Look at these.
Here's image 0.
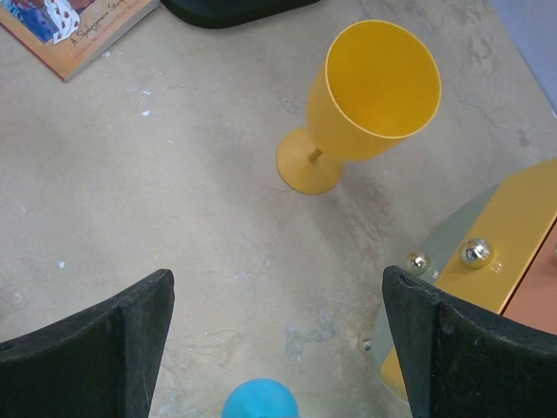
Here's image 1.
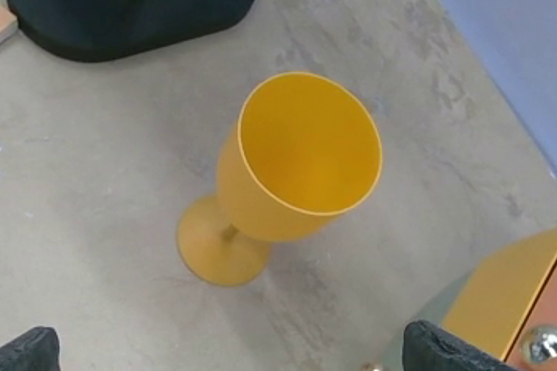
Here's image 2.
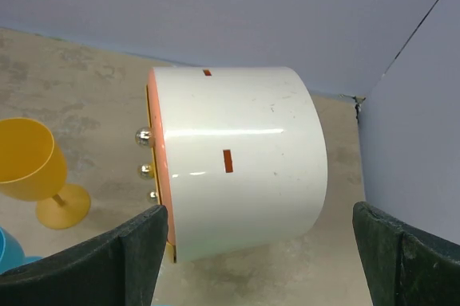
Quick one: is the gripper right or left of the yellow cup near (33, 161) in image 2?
right
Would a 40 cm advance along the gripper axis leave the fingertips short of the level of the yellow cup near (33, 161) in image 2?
no
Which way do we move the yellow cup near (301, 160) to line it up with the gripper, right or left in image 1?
left
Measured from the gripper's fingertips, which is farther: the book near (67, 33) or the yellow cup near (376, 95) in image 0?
the book
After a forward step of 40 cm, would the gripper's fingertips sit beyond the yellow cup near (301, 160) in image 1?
yes
